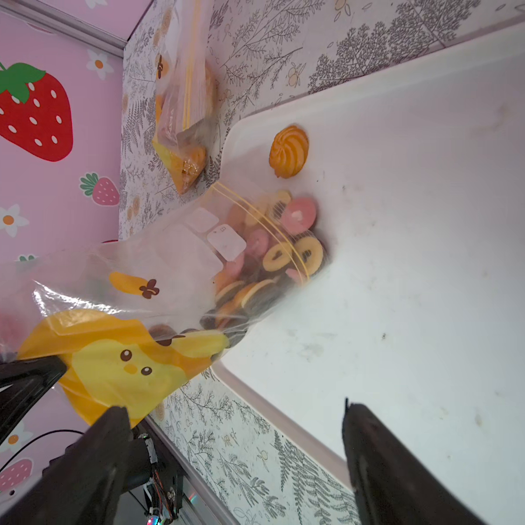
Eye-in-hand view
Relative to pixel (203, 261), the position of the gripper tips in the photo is lower.
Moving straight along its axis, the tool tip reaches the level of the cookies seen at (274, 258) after 0.14 meters.
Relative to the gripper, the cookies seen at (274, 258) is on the right.
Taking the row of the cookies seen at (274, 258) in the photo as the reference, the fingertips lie below it.
